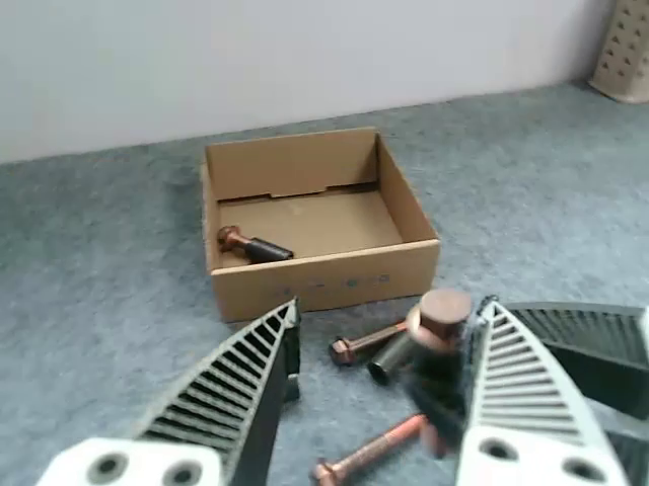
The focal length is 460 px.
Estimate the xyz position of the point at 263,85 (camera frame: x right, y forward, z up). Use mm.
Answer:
(-66, 489, 168)

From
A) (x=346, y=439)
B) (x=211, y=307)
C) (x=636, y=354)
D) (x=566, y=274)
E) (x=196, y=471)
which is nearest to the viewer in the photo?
(x=196, y=471)

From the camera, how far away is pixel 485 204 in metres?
0.417

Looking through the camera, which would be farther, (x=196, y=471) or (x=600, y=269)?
(x=600, y=269)

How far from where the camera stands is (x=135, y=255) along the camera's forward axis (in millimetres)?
363

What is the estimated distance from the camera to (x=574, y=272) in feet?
1.166

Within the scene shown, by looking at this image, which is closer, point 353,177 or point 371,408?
point 371,408

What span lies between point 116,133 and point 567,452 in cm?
49.5

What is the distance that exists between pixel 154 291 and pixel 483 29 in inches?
18.14

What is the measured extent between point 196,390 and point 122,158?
1.404 ft

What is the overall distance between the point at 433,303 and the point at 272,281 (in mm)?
176

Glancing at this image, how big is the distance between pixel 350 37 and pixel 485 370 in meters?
0.461

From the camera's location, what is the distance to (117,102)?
0.454 m

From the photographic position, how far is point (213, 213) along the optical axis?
0.361 m

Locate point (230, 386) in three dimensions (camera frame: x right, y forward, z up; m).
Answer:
(-0.020, 0.097, -0.030)

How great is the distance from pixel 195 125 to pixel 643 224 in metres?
0.441

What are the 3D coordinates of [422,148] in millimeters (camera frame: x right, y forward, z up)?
(104, 485, 100)

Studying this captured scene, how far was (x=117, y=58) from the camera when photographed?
0.428 meters

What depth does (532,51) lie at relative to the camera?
57.1cm

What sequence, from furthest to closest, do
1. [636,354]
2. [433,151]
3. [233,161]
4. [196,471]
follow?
[433,151]
[233,161]
[636,354]
[196,471]

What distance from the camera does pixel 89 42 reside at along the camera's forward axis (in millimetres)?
413

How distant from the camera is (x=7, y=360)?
0.958 ft
